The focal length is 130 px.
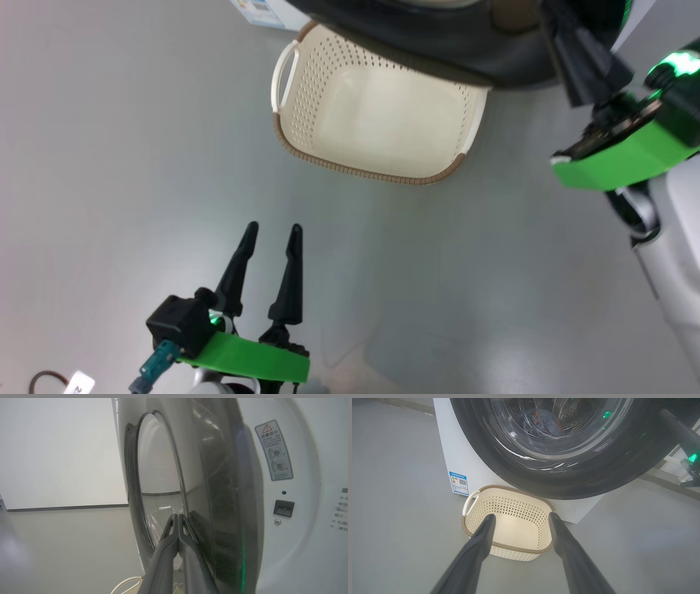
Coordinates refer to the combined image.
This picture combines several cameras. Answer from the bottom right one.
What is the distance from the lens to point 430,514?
1.633 ft

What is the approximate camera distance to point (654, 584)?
50.6 centimetres

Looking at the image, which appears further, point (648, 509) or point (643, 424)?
point (648, 509)

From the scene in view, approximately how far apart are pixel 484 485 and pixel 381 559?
373 mm

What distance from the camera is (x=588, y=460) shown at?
34.9 cm

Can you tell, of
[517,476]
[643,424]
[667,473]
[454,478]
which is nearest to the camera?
[643,424]

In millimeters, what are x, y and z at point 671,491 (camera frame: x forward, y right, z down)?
(1123, 1288, -11)

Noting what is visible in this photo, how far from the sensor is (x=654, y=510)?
86.8 cm

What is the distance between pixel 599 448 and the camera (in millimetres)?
329

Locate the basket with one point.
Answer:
[504, 546]

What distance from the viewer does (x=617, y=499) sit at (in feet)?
2.785

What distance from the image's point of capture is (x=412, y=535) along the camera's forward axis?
0.432 m

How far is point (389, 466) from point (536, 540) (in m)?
0.750

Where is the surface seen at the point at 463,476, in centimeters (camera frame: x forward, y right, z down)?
(49.6, -23.3, -6.0)

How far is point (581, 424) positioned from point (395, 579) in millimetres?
663

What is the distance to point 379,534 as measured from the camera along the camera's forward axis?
408 millimetres

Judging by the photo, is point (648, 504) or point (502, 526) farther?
point (648, 504)

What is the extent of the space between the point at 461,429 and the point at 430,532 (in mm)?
359
